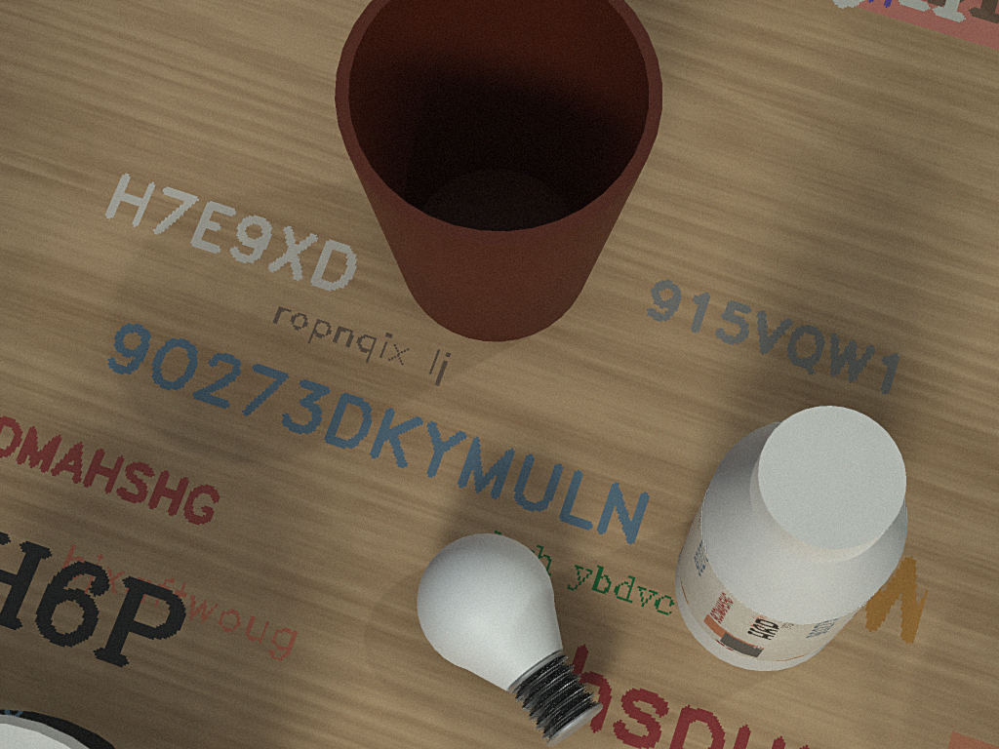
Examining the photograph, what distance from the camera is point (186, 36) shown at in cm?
55.2

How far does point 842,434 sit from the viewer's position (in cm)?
40.8

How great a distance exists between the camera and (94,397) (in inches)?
20.49

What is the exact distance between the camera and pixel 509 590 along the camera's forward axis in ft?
1.552

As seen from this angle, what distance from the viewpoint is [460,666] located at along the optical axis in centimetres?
48.4

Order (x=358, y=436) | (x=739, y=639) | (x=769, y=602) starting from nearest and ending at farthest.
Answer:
(x=769, y=602)
(x=739, y=639)
(x=358, y=436)

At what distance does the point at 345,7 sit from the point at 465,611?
18.1cm

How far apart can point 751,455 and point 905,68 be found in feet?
0.558

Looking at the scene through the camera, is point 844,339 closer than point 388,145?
No

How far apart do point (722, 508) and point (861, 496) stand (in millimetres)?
36

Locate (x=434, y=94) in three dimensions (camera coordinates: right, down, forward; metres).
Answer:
(-0.016, -0.069, 0.494)

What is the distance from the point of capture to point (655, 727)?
49.6 centimetres

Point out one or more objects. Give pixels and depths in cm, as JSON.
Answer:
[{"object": "bulb", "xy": [504, 628], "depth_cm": 47.3}, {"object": "cup", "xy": [498, 147], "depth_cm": 52.6}]

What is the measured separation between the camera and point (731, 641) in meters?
0.477

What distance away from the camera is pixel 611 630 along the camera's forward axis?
0.503m

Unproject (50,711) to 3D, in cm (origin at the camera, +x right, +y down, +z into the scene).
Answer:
(-11.1, 8.3, 49.6)

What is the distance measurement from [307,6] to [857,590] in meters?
0.235
